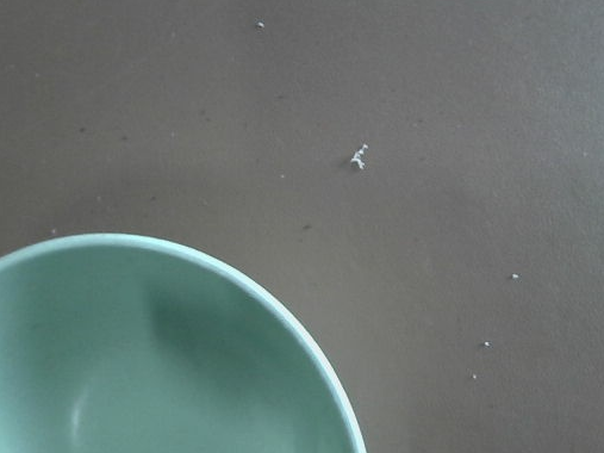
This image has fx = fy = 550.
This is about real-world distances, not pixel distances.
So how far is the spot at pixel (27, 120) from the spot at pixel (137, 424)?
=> around 11.9 centimetres
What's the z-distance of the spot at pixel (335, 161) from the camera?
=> around 19.4 centimetres
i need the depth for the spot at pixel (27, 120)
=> around 21.0 centimetres
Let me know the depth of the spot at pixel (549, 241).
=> around 18.4 centimetres
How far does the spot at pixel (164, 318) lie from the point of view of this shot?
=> around 18.4 centimetres
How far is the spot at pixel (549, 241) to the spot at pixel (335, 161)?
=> around 7.8 centimetres
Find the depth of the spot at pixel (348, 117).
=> around 19.4 centimetres
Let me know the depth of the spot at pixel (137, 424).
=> around 19.5 centimetres
